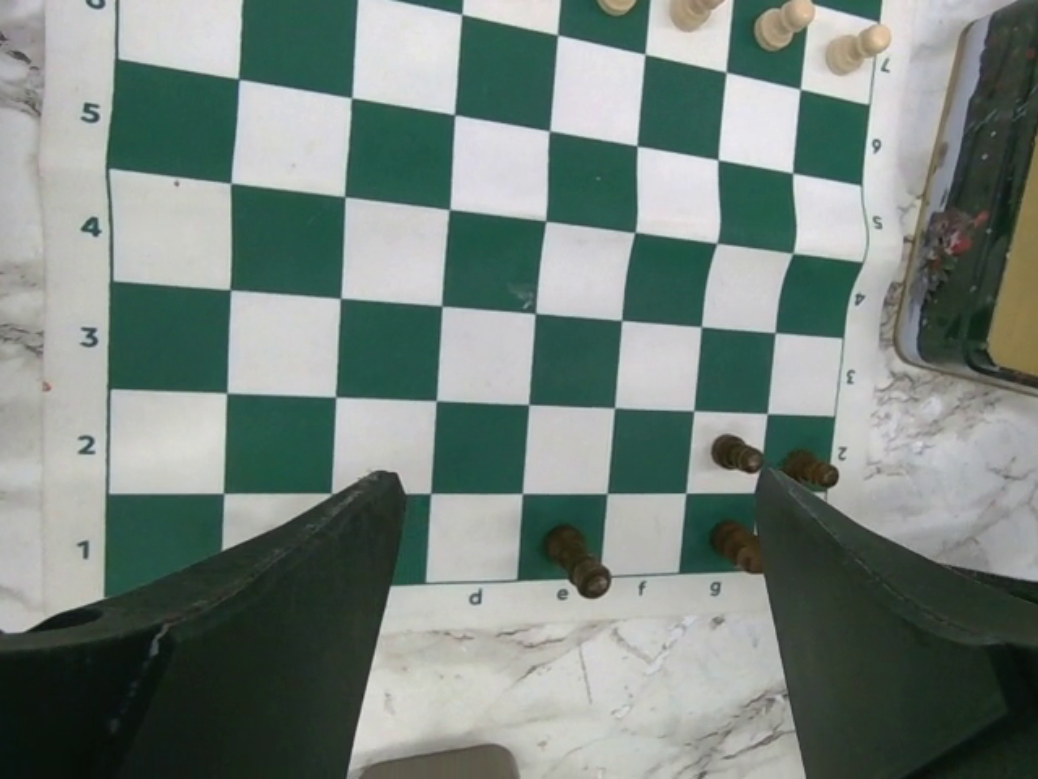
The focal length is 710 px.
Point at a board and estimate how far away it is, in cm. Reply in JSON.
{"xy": [474, 242], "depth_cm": 27.2}
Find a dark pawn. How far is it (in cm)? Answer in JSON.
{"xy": [735, 455], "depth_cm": 30.3}
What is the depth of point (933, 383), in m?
0.352
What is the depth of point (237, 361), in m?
0.251
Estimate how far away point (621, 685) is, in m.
0.316
